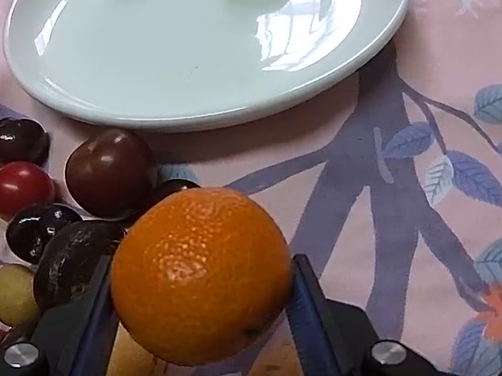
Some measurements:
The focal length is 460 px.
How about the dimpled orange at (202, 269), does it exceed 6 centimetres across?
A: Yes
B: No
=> B
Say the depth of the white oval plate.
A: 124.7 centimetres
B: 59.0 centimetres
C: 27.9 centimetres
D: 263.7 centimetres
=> C
